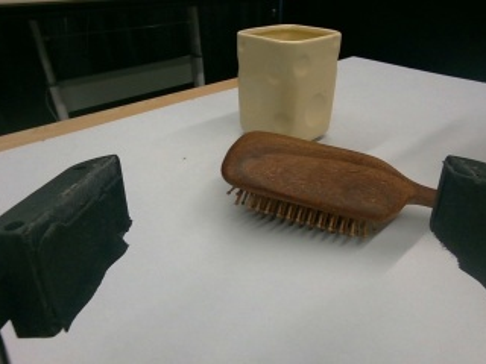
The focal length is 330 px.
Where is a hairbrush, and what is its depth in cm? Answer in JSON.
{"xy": [322, 182], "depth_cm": 22.4}
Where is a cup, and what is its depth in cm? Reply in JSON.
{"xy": [287, 72], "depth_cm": 29.5}
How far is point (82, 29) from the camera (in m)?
1.550
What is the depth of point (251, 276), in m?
0.211
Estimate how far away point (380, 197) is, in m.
0.220
